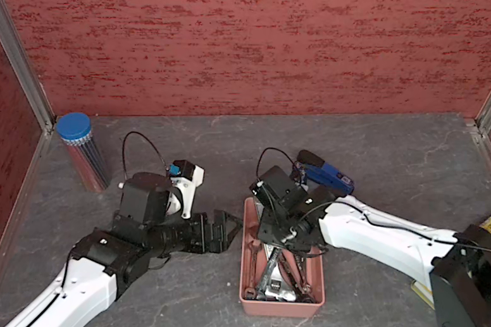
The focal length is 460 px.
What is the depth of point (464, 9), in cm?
101.6
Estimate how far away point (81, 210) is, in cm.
105.3
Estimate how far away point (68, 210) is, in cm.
105.3
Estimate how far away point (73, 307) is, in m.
0.508
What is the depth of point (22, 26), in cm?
105.3
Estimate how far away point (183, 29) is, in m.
1.052
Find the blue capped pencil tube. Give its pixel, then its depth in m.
(74, 129), 0.937 m
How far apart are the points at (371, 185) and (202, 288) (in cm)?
46.9
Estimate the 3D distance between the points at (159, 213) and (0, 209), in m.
0.606
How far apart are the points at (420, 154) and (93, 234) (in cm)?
86.4
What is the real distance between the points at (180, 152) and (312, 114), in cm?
37.6
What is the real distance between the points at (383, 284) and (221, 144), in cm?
51.7
